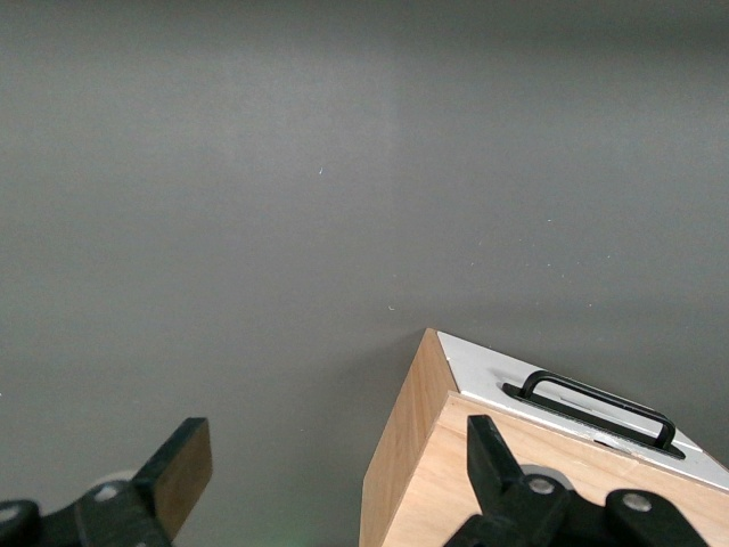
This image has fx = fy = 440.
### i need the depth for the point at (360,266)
The point at (360,266) sits about 59.6 cm away.

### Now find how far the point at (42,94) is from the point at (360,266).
They're about 46.7 cm apart.

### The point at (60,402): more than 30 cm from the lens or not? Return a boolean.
True

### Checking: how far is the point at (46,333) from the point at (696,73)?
Best guess: 93.0 cm.

